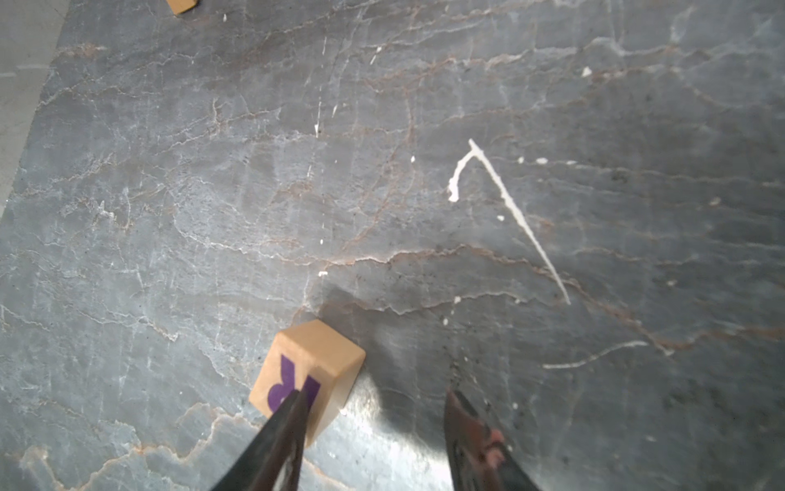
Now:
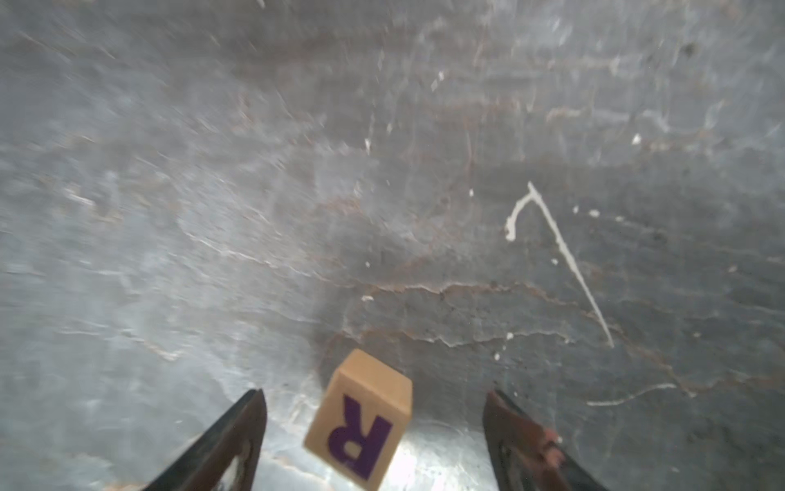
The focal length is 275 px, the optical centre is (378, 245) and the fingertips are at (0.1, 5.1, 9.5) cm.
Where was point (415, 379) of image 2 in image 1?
[369, 348]
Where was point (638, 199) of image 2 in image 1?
[592, 137]
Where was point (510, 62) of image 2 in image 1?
[445, 19]
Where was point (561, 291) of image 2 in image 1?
[509, 249]
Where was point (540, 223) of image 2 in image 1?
[483, 179]
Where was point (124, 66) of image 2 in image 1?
[130, 98]
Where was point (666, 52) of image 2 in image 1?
out of view
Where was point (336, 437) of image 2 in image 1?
[274, 393]
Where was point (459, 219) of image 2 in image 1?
[402, 187]
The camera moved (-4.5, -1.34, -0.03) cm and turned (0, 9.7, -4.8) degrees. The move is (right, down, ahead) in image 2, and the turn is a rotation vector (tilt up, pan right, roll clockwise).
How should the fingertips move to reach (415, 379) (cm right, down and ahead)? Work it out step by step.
Same point in image 1: (369, 348)
Lens distortion: small
Corrected for the turn = (369, 348) rotated by (0, -9.7, 4.8) degrees = (313, 347)
Parallax in x = 313 - 415 = -102 px
Pixels from centre = 313 - 378 = -65 px
Depth = (focal length × move right - pixels from centre × move ahead) / parallax = (275 × (-4.5) - (-65) × (-0.03)) / (-102) = (-1237.5 - 1.95) / (-102) = -1239.45 / (-102) = 12.2 cm
Right of the camera ≈ 1.7 cm
Down from the camera ≈ 5.5 cm
Offset = (right, down, depth) - fingertips = (1.7, 5.5, 12.2) - (0.1, 5.1, 9.5) = (1.6, 0.4, 2.7) cm
Would closing now pinch that exact spot? no
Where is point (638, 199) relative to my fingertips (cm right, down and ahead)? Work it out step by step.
Same point in image 1: (592, 137)
Lens distortion: small
Corrected for the turn = (592, 137) rotated by (0, -9.7, 4.8) degrees = (532, 163)
Parallax in x = 532 - 638 = -106 px
Pixels from centre = 532 - 378 = 154 px
Depth = (focal length × move right - pixels from centre × move ahead) / parallax = (275 × (-4.5) - 154 × (-0.03)) / (-106) = (-1237.5 - (-4.62)) / (-106) = -1232.88 / (-106) = 11.6 cm
Right of the camera = (x - centre x) × depth / focal length = (638 - 378) × 11.6 / 275 = 11.0 cm
Down from the camera = (y - centre y) × depth / focal length = (199 - 245) × 11.6 / 275 = -1.9 cm
Offset = (right, down, depth) - fingertips = (11.0, -1.9, 11.6) - (0.1, 5.1, 9.5) = (10.9, -7.0, 2.1) cm
Would closing now pinch that exact spot? no
